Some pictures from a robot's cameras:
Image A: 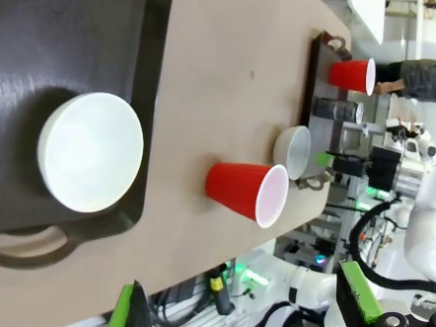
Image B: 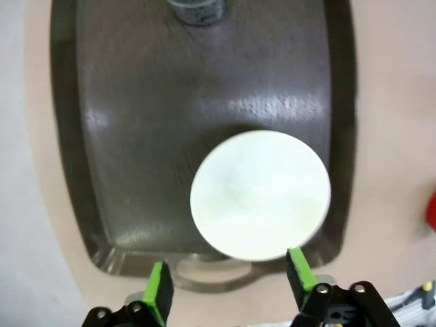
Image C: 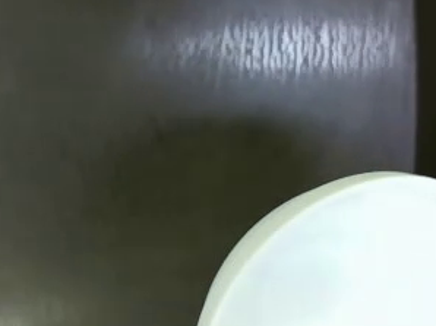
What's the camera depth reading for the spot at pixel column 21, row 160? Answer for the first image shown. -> roughly 33.2 centimeters
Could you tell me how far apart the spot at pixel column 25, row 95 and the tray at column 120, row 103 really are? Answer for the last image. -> roughly 4.3 centimeters
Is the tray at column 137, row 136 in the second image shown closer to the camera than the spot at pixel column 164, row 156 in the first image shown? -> yes
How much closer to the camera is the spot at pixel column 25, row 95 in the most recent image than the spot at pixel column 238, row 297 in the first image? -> 129.7 centimeters
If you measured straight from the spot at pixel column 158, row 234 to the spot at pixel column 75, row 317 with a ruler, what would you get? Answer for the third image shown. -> roughly 6.3 centimeters
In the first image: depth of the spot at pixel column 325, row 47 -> roughly 93.7 centimeters
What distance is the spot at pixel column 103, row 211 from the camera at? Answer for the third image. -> roughly 24.3 centimeters
